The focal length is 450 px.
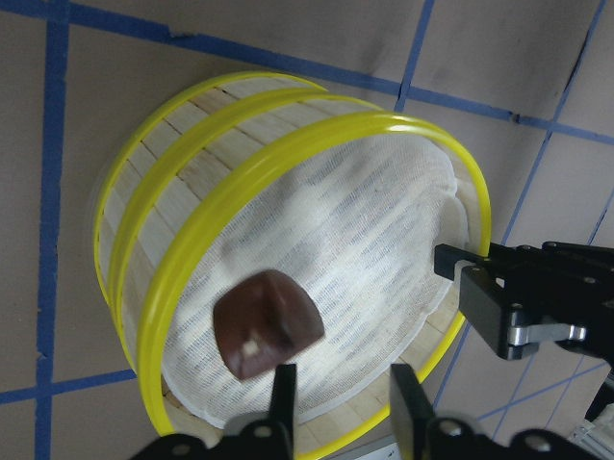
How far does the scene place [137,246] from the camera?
0.675 feet

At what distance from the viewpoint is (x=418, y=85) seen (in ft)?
1.194

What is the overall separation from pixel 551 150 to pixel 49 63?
504 mm

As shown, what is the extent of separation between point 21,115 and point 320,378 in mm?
240

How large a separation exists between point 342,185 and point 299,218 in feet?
0.101

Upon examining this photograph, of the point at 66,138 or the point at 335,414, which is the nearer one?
the point at 66,138

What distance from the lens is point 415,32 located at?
1.115 feet

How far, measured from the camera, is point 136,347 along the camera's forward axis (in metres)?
0.194

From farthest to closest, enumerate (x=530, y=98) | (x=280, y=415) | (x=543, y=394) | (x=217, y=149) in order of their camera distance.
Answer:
1. (x=543, y=394)
2. (x=530, y=98)
3. (x=217, y=149)
4. (x=280, y=415)

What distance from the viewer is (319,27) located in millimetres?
296

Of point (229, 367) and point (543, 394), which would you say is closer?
point (229, 367)

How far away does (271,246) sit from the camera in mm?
240

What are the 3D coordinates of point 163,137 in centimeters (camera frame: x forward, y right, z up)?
(23.6, -7.6, 4.9)

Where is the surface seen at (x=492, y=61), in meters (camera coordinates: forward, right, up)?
(0.398, 0.167, 0.152)

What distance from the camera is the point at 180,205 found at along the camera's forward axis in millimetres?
195

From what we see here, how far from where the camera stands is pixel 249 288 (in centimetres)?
21.6

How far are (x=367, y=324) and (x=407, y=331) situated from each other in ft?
0.127

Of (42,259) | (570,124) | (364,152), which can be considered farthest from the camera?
(570,124)

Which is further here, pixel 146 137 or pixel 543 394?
pixel 543 394

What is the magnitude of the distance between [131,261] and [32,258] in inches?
3.84

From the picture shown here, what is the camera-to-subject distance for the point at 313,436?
0.301 meters

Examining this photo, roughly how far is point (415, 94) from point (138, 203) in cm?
24.8

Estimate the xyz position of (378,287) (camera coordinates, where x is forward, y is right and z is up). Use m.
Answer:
(0.303, 0.049, -0.039)
